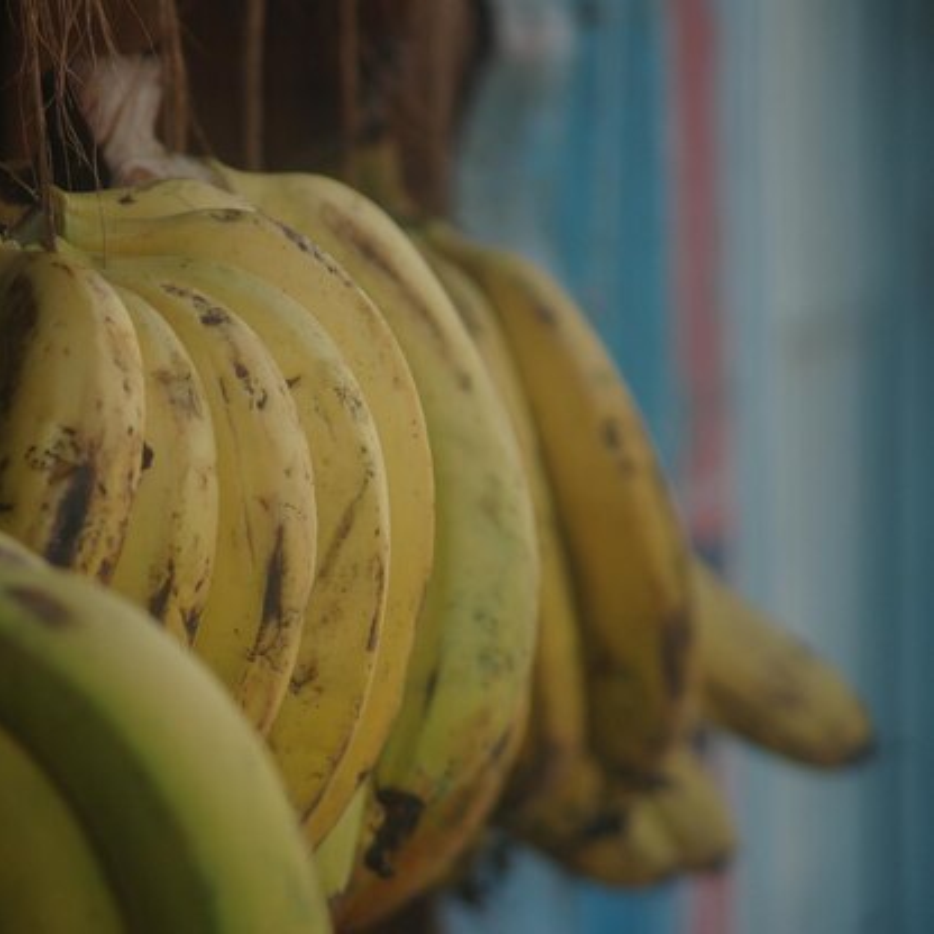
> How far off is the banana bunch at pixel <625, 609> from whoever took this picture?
The banana bunch at pixel <625, 609> sits about 87.3 centimeters away.
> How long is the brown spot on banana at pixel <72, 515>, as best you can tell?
Around 2.0 centimeters, longest side.
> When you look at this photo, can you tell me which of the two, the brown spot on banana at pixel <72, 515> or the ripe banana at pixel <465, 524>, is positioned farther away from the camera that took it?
The ripe banana, I'd say.
